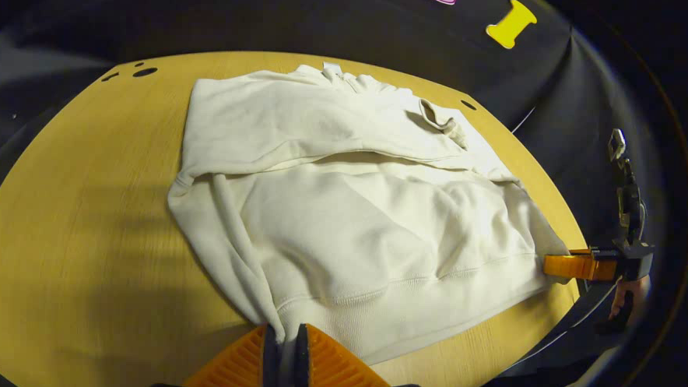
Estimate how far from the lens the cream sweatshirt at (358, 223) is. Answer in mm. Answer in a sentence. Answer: The cream sweatshirt at (358, 223) sits 180 mm from the camera.
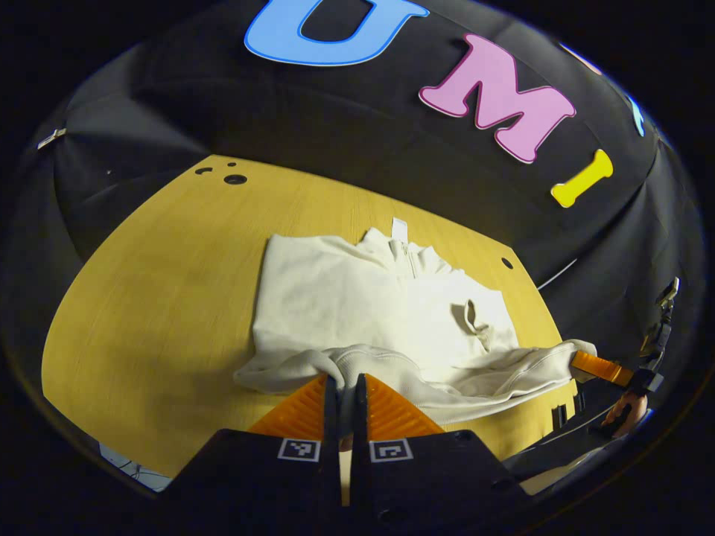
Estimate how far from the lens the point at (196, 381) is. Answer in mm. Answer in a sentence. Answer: The point at (196, 381) sits 191 mm from the camera.
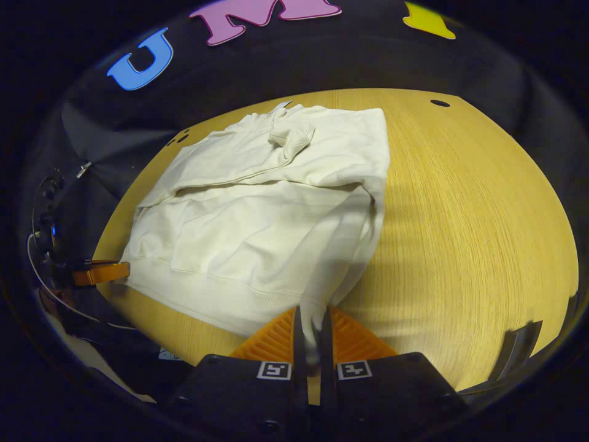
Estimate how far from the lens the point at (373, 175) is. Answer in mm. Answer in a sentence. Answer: The point at (373, 175) sits 216 mm from the camera.
